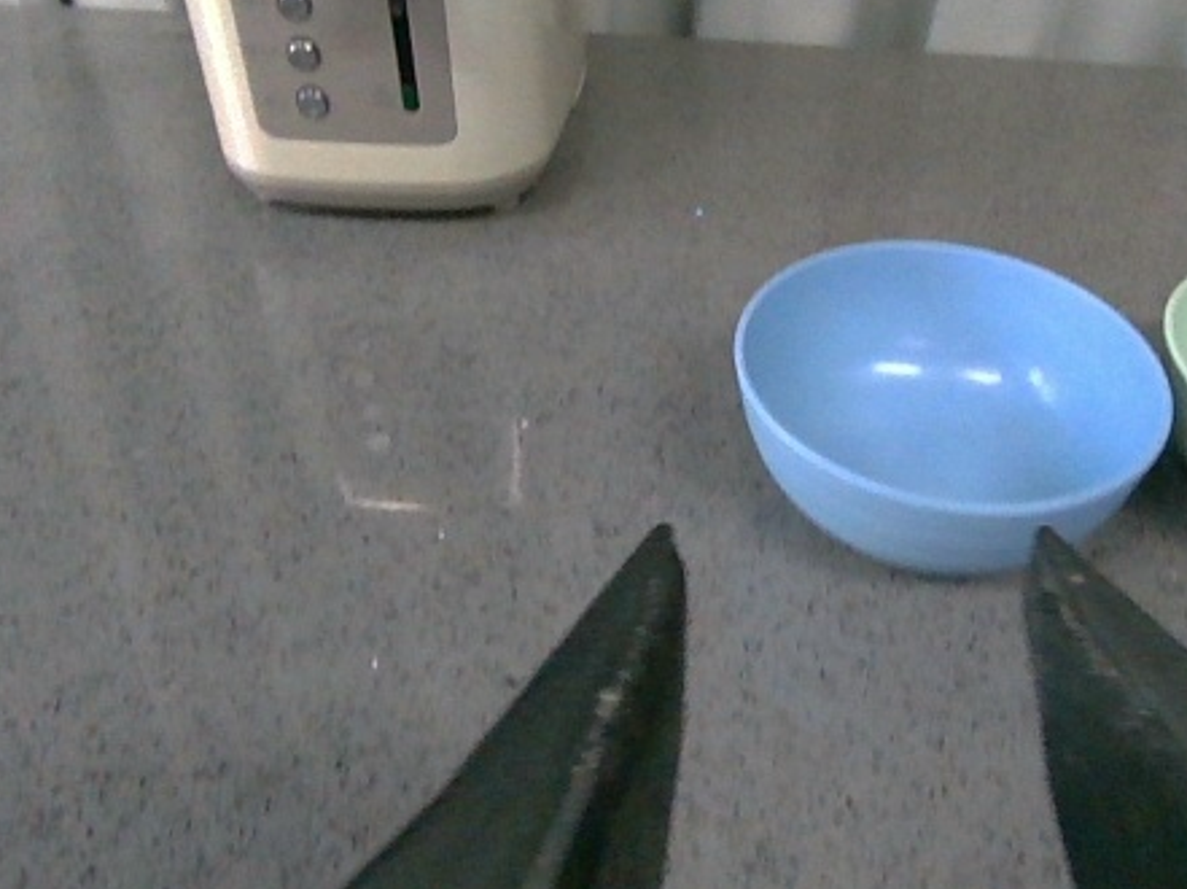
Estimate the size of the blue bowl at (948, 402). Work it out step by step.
Real size ≈ 12.8 cm
Edge pixels: (744, 408), (1169, 408)
Apparent size = 1169 − 744 = 425 px
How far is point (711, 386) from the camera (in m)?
0.407
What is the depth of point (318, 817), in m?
0.260
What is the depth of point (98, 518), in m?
0.337
